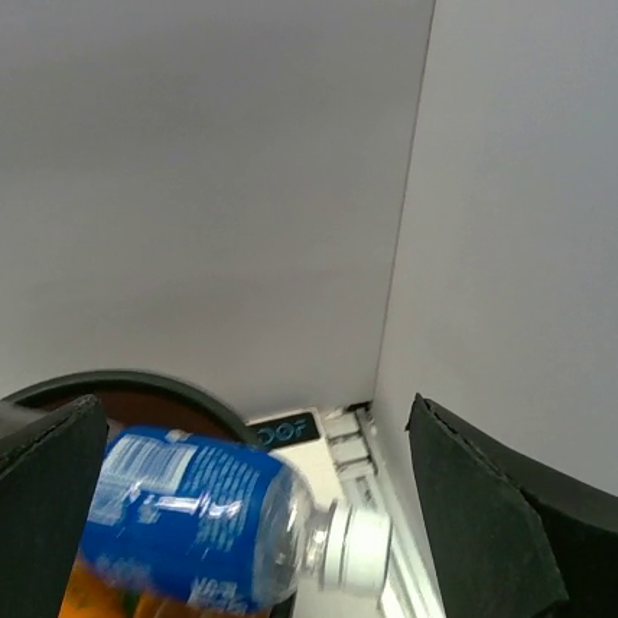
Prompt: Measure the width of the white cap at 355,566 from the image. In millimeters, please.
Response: About 23 mm, judging by the image.

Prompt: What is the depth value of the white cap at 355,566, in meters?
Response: Depth: 0.202 m.

